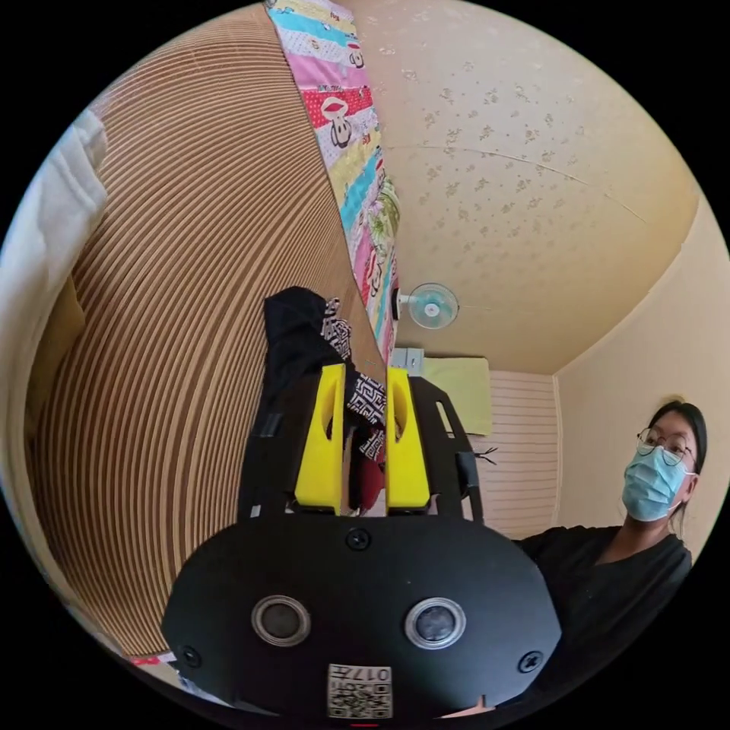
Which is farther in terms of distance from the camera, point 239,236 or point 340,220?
point 340,220

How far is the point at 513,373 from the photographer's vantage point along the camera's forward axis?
9.001 ft

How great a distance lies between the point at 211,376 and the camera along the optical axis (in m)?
0.193

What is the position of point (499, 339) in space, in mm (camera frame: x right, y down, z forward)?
(1462, -374, 2119)

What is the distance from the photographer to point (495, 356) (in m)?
2.475

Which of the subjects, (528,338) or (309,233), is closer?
(309,233)

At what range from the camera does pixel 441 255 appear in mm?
1307

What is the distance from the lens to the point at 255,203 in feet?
0.660

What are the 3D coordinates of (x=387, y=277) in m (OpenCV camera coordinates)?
(0.117, -0.567, 1.207)

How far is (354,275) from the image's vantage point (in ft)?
2.157

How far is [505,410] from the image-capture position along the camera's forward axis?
2.570m

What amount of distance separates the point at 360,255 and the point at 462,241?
896 millimetres

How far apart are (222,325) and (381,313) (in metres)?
0.989

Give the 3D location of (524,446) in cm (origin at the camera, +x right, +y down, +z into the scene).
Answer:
(211.3, 99.3, 235.1)

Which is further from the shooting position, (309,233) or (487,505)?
(487,505)

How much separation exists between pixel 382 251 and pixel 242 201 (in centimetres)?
84.7

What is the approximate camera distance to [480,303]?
1683mm

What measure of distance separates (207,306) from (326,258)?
32.1 cm

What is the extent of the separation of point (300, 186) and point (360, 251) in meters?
0.452

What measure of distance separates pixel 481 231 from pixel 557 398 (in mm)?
2831

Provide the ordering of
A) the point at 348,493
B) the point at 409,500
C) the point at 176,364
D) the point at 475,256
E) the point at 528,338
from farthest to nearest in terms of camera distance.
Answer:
the point at 528,338, the point at 475,256, the point at 348,493, the point at 176,364, the point at 409,500

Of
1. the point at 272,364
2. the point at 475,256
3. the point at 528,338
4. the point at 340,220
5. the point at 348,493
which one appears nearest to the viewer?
the point at 272,364

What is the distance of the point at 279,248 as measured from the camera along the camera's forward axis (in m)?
0.272
